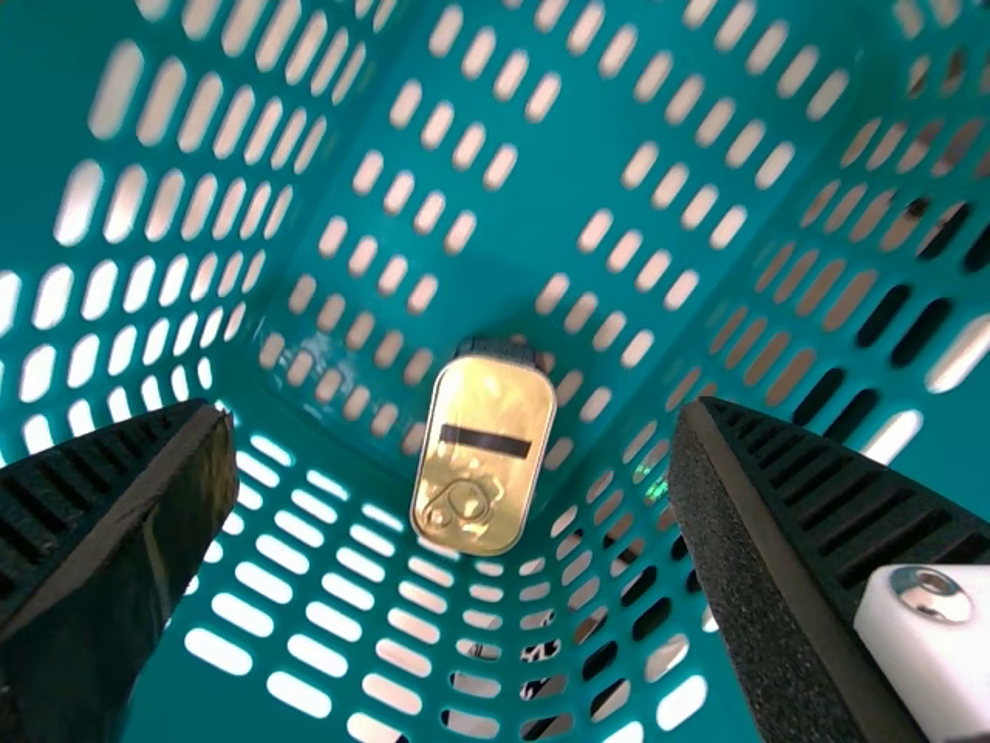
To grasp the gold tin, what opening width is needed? The gold tin: about 5.6 centimeters.
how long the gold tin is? Estimated 10.7 centimeters.
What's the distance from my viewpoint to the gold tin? Approximately 28.3 centimeters.
